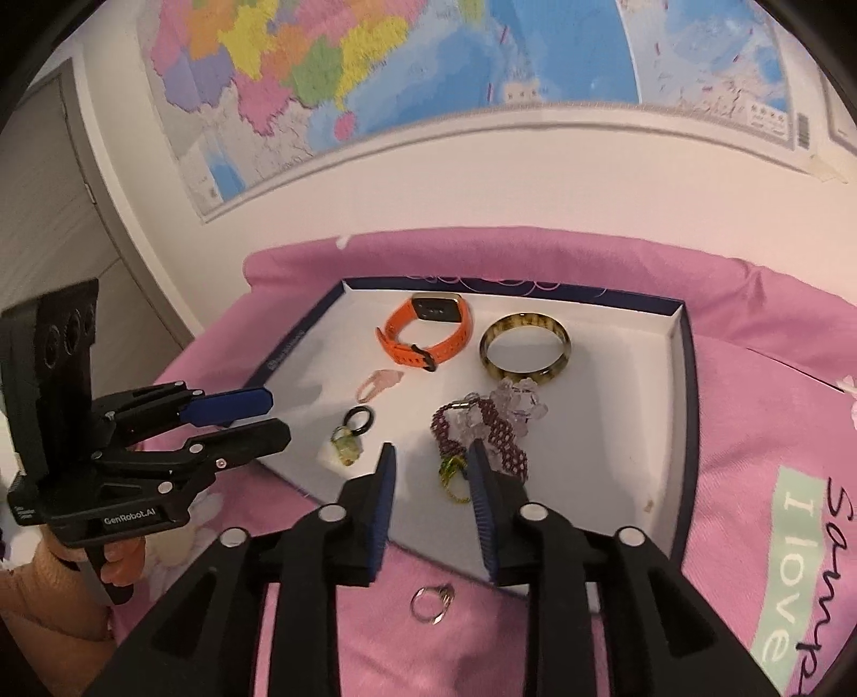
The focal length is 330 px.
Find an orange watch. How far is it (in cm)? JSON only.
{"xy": [423, 306], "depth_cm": 25.5}
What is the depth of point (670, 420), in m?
0.149
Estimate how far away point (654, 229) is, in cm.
20.3
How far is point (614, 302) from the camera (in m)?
0.193
